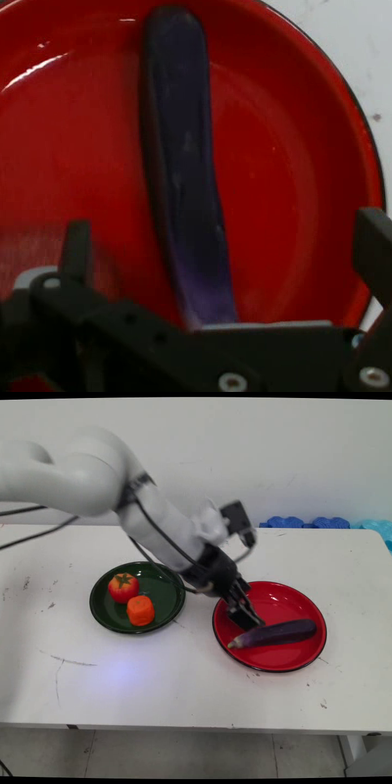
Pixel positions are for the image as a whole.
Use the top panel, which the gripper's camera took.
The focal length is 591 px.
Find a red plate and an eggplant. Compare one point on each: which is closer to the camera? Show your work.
Red plate: at (35, 173), depth ≈ 31.2 cm
Eggplant: at (181, 152), depth ≈ 28.1 cm
Comparison: 28.1 < 31.2
Closer to the camera: eggplant
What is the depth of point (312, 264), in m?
0.292
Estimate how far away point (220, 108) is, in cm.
32.4
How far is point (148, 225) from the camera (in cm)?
30.3
